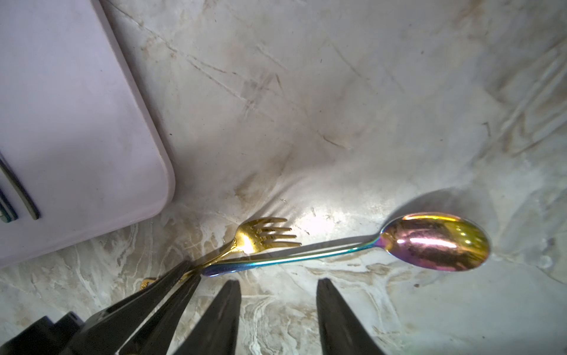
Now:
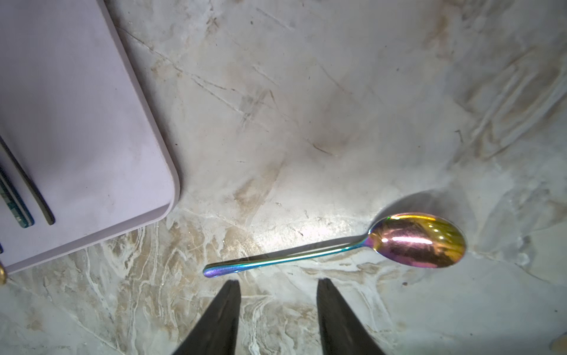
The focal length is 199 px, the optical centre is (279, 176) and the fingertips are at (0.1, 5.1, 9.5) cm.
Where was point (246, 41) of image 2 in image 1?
[249, 17]
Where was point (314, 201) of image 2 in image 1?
[323, 198]
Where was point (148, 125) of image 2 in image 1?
[139, 112]
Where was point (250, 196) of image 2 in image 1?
[252, 192]
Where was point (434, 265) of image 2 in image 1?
[453, 268]
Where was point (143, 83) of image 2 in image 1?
[132, 64]
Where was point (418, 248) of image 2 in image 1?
[434, 250]
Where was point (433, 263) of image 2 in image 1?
[451, 266]
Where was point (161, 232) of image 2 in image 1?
[155, 229]
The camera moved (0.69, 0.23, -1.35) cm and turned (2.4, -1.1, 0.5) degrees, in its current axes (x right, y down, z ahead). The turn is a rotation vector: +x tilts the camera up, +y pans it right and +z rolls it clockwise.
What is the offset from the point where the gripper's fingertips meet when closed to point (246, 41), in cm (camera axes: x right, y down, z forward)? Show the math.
Match in image 1: (249, 17)
Lens distortion: small
Without the rotation = (249, 17) rotated by (-2.4, 1.1, -0.5) degrees = (252, 31)
Parallax in y = 31 − 41 = -10 px
Pixels from centre = 31 − 176 = -145 px
Depth = (focal length × move down − pixels from centre × move ahead) ÷ parallax = (199 × 0.23 − (-145) × (-1.35)) ÷ (-10) = (45.77 − 195.75) ÷ (-10) = -149.98 ÷ (-10) = 15.0 cm
Right of the camera ≈ -2.5 cm
Down from the camera ≈ -9.5 cm
From the fingertips = (right, down, depth) − fingertips = (-2.5, -9.5, 15.0) − (0.1, 5.1, 9.5) = (-2.6, -14.6, 5.5) cm
If I closed now, would that point be between the fingertips? no
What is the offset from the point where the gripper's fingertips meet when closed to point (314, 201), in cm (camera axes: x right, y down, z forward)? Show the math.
Match in image 1: (323, 198)
Lens distortion: small, but non-square pixels can throw off triangulation
Estimated depth ≈ 15.8 cm
Right of the camera ≈ 2.8 cm
Down from the camera ≈ 1.8 cm
From the fingertips = (right, down, depth) − fingertips = (2.8, 1.8, 15.8) − (0.1, 5.1, 9.5) = (2.7, -3.3, 6.3) cm
If I closed now, would that point be between the fingertips? no
